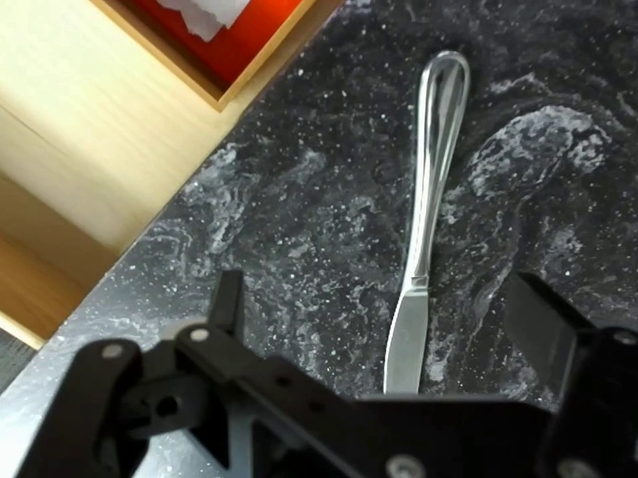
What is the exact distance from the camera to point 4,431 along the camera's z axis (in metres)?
0.269

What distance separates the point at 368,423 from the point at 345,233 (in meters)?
0.170

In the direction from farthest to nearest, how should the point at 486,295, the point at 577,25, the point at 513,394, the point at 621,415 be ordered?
1. the point at 513,394
2. the point at 486,295
3. the point at 577,25
4. the point at 621,415

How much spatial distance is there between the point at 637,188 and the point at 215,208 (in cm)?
20.8

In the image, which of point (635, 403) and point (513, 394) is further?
point (513, 394)

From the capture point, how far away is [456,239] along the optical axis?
0.830 ft

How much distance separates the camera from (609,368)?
0.332ft

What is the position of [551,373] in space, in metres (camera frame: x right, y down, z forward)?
(0.063, 0.037, 0.138)

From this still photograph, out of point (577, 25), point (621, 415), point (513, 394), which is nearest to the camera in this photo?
point (621, 415)

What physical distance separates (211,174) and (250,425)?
0.155 m

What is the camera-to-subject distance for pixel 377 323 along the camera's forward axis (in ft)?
0.876

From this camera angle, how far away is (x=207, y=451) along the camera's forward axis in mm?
108

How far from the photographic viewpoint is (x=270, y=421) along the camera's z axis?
0.280 feet

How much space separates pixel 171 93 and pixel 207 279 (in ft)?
0.579

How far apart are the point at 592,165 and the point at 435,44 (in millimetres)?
99

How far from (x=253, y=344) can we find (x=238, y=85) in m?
0.158

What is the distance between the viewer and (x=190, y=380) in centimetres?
10.9

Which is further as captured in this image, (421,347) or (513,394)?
(513,394)

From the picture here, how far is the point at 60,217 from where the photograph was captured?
0.382 m

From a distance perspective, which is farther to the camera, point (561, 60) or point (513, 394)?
point (513, 394)

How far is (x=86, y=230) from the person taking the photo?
388 mm

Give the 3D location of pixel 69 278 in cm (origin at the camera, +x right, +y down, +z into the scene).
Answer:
(-21.0, 3.3, 39.7)

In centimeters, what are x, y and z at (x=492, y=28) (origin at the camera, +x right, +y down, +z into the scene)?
(7.4, -9.1, 21.7)
